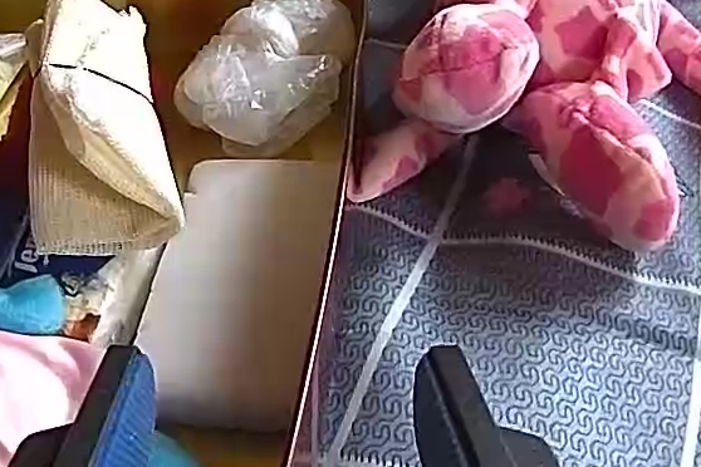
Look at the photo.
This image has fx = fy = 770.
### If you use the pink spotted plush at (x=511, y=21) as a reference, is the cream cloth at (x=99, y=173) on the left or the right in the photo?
Left

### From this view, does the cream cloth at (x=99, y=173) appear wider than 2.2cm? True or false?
True

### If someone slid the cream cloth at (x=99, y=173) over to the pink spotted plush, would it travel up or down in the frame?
Up

